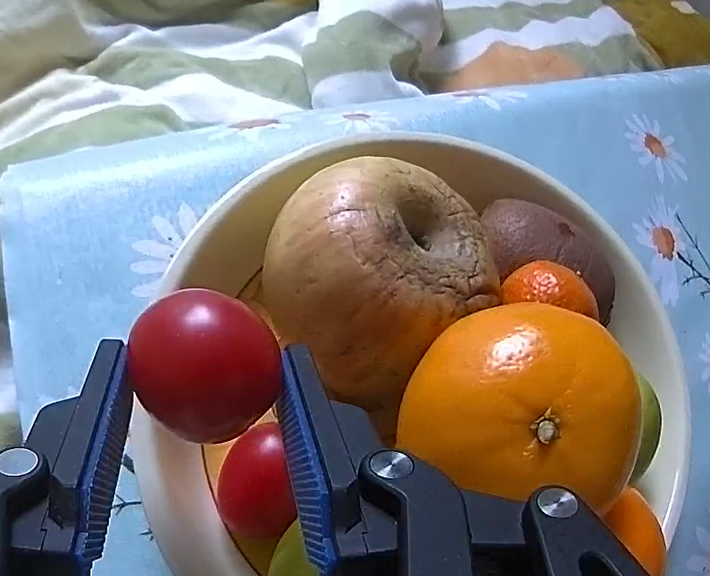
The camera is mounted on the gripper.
> Which one is farther, camera-wise: the cream bowl at x=667, y=378 or the small mandarin at x=550, y=288?
the cream bowl
> Which one is farther, camera-wise: the wrinkled apple at x=379, y=273 or the red tomato at x=203, y=366?
the wrinkled apple
> Which one is farther, camera-wise: the large orange at x=521, y=401 or the brown kiwi at x=544, y=236?
the brown kiwi
> Which one is farther, camera-wise: the surface at x=499, y=411 or the surface at x=251, y=165?
the surface at x=251, y=165
> Which one is farther, camera-wise: the surface at x=124, y=234 or the surface at x=3, y=359?
the surface at x=3, y=359
> Which one is farther, camera-wise: the surface at x=208, y=227 or the surface at x=517, y=387?
the surface at x=208, y=227
> 400 mm — is the surface at x=263, y=190 closer than that to the camera? Return a boolean.
true
> In the actual world, the brown kiwi at x=544, y=236 is how far from the surface at x=3, y=359?
317 mm
